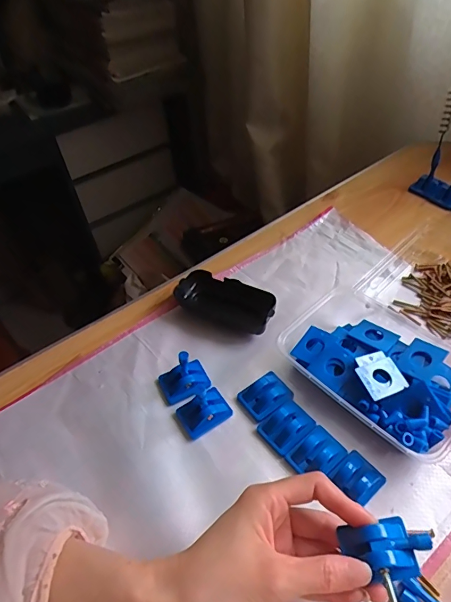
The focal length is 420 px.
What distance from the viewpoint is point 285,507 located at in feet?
0.91

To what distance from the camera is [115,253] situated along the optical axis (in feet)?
4.10

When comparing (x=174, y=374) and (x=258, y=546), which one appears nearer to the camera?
(x=258, y=546)

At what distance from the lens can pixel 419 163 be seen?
25.26 inches

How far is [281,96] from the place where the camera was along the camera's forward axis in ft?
2.83

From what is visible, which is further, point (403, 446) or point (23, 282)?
point (23, 282)

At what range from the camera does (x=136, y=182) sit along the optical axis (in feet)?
4.23

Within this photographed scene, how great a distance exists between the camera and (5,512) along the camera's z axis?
271mm

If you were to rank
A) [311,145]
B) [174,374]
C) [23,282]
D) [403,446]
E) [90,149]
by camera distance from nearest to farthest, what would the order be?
[403,446], [174,374], [311,145], [90,149], [23,282]

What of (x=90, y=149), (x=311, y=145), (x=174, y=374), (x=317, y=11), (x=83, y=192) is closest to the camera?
(x=174, y=374)

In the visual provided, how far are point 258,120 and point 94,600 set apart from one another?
86.3cm

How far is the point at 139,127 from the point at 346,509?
3.620 feet

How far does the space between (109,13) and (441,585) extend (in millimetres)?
1120

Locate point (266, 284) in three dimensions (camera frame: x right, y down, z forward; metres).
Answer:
(0.050, -0.020, 0.501)

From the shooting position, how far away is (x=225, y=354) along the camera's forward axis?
1.441 ft

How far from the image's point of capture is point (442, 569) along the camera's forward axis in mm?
297

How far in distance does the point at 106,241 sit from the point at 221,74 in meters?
0.59

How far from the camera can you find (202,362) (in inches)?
16.79

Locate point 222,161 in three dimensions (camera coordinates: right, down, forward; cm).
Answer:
(-0.9, -41.1, 123.1)

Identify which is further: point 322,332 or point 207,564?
point 322,332

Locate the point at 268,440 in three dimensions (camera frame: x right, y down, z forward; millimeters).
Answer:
(38, 123, 366)

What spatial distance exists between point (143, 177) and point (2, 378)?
97.4 cm

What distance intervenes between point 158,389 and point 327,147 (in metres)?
0.69
